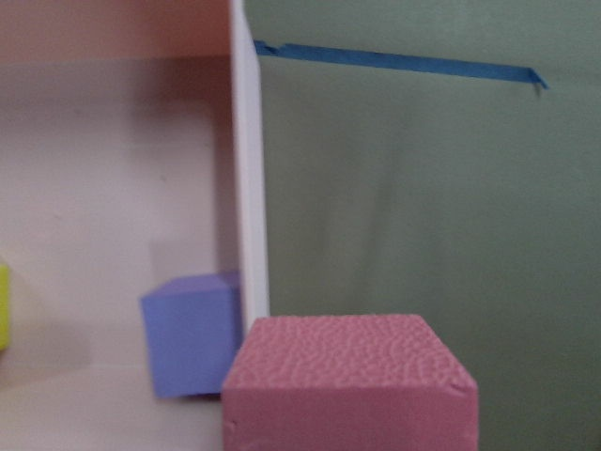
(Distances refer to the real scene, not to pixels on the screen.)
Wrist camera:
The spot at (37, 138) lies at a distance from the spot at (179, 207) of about 118mm.
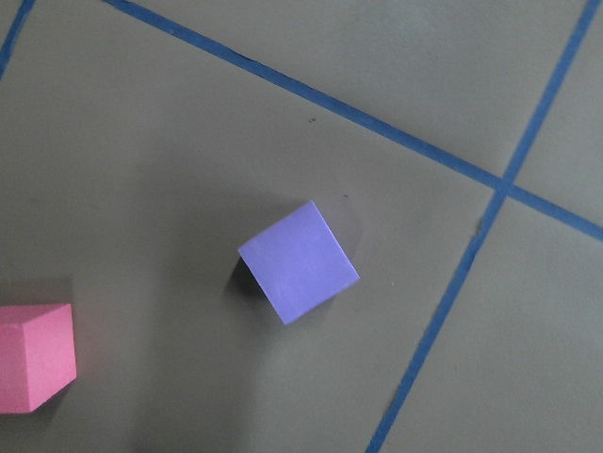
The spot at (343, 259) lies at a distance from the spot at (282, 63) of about 163mm.
